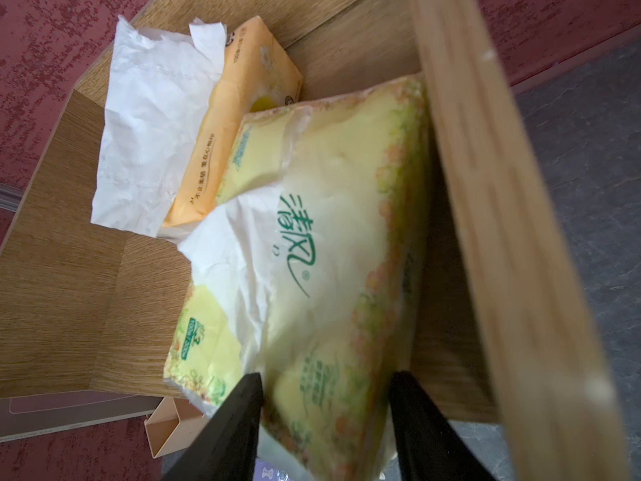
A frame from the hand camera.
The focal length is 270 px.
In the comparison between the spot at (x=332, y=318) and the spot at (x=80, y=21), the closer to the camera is the spot at (x=332, y=318).
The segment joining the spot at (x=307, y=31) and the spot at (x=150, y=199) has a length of 0.172 meters.
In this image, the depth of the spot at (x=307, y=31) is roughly 0.213 meters.
